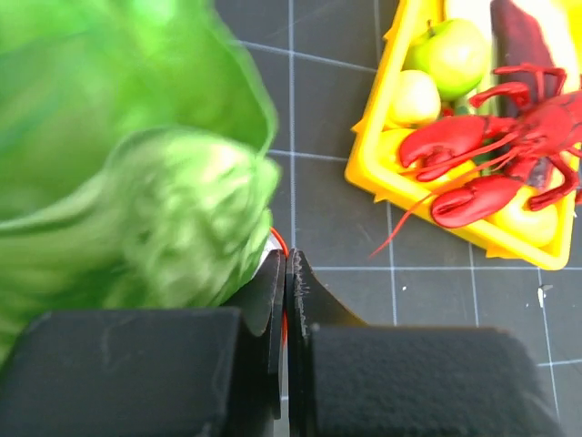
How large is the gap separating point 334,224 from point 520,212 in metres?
0.171

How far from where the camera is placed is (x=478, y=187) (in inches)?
11.71

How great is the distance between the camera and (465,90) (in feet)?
1.161

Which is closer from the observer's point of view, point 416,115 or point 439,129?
point 439,129

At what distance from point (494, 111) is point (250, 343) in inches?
15.93

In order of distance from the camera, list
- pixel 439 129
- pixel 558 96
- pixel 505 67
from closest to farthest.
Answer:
pixel 439 129 → pixel 558 96 → pixel 505 67

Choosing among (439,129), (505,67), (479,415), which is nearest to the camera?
(479,415)

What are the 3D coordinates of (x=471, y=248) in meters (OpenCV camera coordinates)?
(0.198, 0.034, 0.392)

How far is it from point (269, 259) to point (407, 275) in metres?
0.264

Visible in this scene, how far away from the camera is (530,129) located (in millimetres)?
303

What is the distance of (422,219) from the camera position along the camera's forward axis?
37.5cm

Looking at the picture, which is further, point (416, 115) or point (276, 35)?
point (276, 35)

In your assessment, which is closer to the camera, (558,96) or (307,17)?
(558,96)

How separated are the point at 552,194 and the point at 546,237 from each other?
0.045 meters

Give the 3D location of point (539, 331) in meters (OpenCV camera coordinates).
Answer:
(0.285, 0.131, 0.405)

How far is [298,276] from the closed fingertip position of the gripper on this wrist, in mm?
40

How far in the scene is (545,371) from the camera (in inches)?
15.65

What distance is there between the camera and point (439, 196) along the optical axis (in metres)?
0.300

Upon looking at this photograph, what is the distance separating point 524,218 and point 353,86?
21.1 cm

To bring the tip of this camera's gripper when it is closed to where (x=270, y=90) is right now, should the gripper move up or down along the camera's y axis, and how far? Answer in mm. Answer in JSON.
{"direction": "up", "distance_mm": 141}

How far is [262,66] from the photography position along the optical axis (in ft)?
1.126

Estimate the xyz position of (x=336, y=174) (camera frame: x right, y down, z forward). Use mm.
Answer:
(43, -43, 350)

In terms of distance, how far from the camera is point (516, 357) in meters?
0.032

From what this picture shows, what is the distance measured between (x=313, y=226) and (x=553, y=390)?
33.8 cm

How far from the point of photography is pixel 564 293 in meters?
0.429

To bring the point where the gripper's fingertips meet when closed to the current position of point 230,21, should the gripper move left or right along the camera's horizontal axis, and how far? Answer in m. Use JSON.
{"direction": "left", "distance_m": 0.057}

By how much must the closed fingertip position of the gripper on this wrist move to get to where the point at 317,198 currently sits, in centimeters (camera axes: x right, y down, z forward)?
(2.7, -3.7, 19.0)
